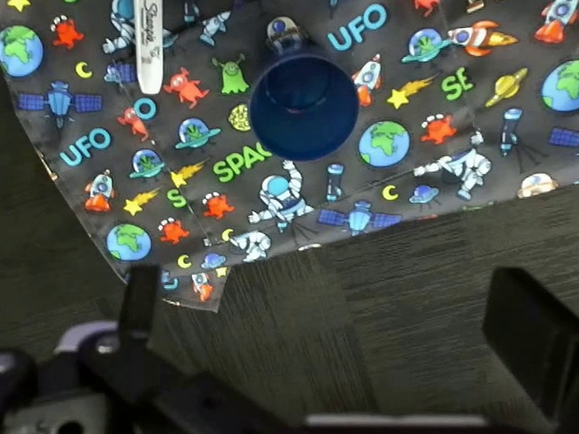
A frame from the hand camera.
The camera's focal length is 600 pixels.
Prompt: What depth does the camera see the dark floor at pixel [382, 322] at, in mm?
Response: approx. 1551 mm

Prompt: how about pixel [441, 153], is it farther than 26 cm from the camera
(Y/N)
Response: Y

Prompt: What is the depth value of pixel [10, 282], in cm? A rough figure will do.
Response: approx. 57 cm

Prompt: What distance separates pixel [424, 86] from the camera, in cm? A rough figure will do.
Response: approx. 49 cm

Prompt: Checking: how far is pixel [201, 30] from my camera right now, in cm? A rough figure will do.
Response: approx. 46 cm

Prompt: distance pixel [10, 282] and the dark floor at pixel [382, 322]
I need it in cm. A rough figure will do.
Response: approx. 112 cm

